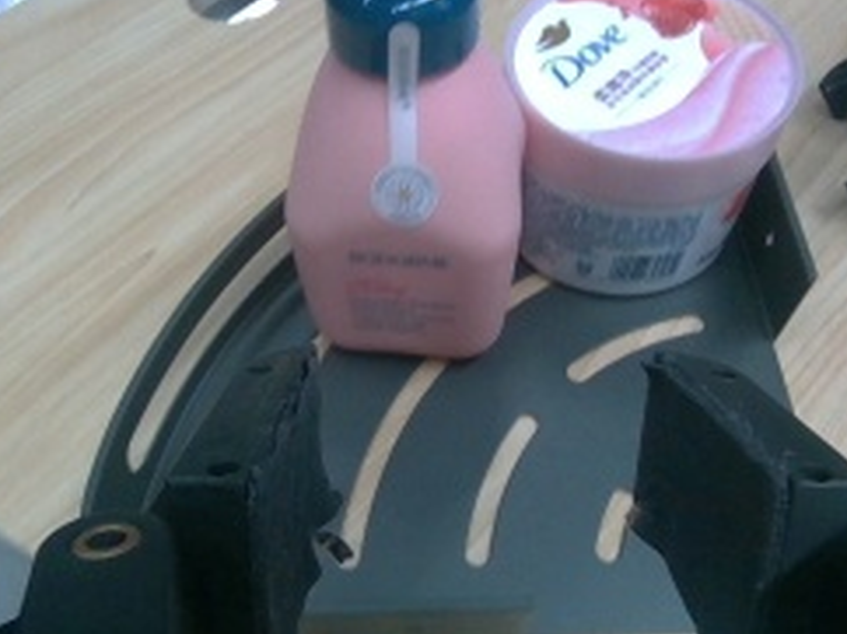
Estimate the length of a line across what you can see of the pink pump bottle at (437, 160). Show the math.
Physical size ≈ 6.3 cm
Endpoints: (296, 155), (520, 164)
Apparent size = √((520 - 296)² + (164 - 155)²) = 224 px
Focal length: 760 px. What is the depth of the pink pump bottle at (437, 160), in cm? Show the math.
Depth = focal length × physical size / apparent size = 760 × 6.3 / 224 = 21.4 cm
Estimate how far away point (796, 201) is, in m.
0.310
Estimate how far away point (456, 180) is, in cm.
20.2
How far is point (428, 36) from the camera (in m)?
0.178
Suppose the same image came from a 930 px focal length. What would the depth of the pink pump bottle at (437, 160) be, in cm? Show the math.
Depth = focal length × physical size / apparent size = 930 × 6.3 / 224 = 26.2 cm
